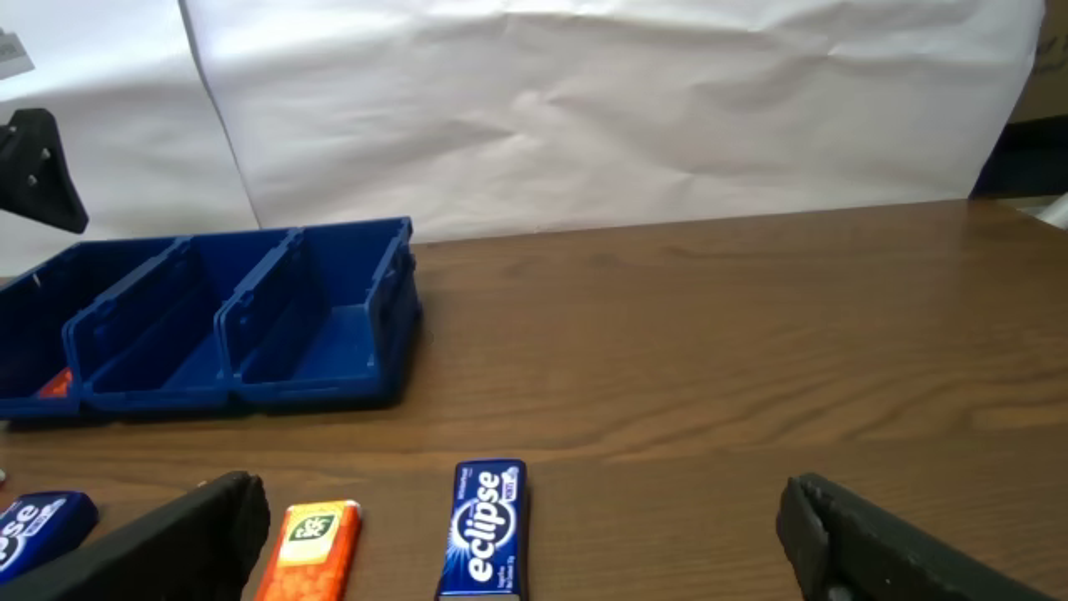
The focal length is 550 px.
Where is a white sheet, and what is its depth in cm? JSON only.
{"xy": [484, 116], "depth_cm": 54.3}
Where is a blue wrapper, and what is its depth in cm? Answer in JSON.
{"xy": [484, 573], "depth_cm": 24.3}
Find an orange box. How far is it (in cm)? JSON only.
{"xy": [306, 576], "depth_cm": 25.4}
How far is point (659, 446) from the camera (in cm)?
33.1
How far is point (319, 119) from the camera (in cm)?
53.8
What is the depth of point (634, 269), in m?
0.531
